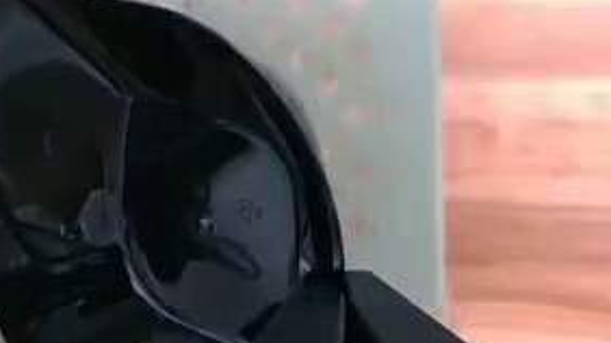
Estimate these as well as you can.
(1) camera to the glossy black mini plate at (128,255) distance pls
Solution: It's roughly 13.3 centimetres from the lens.
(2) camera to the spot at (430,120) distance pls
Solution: It's roughly 19.0 centimetres from the lens.
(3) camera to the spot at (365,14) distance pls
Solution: It's roughly 19.4 centimetres from the lens.
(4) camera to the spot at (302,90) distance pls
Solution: It's roughly 19.6 centimetres from the lens.
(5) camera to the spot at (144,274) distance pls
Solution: It's roughly 13.1 centimetres from the lens.
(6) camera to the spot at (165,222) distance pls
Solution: It's roughly 13.1 centimetres from the lens.
